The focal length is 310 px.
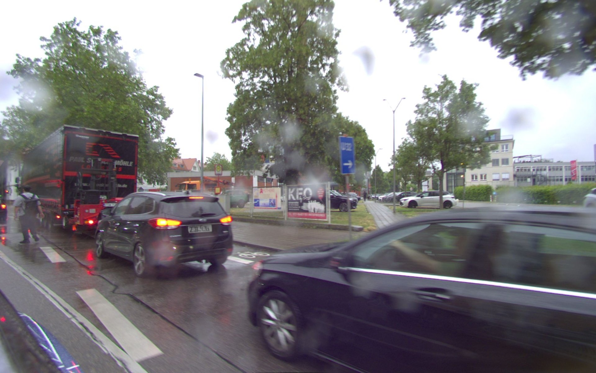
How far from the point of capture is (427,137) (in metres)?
22.4

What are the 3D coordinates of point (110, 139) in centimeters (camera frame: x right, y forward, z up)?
(-733, 1239, 178)

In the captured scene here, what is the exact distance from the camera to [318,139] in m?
15.5

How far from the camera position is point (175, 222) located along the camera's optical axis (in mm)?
5667

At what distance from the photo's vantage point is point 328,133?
15865 millimetres

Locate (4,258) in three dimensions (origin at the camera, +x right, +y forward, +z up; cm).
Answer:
(-720, 773, -176)

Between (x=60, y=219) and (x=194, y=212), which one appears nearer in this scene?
(x=194, y=212)

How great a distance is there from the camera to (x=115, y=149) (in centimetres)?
1257

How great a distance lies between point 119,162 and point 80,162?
4.63 feet

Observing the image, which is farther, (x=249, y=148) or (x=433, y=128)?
(x=433, y=128)

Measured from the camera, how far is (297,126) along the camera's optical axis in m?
16.3

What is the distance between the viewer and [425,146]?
21958 mm

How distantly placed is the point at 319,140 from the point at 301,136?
3.15 feet

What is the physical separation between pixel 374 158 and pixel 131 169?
3169cm

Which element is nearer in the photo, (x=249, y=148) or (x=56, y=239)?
(x=56, y=239)

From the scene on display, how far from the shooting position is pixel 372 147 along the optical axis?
1524 inches

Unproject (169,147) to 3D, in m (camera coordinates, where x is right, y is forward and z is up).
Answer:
(-11.52, 28.70, 3.44)

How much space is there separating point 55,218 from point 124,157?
3.78m

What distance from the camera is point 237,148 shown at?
16.1 meters

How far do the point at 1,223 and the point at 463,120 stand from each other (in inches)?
1165

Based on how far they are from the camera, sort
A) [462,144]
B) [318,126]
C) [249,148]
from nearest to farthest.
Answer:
[318,126] < [249,148] < [462,144]

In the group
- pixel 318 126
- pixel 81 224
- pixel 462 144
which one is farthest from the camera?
pixel 462 144

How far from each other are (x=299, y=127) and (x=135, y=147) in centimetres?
801
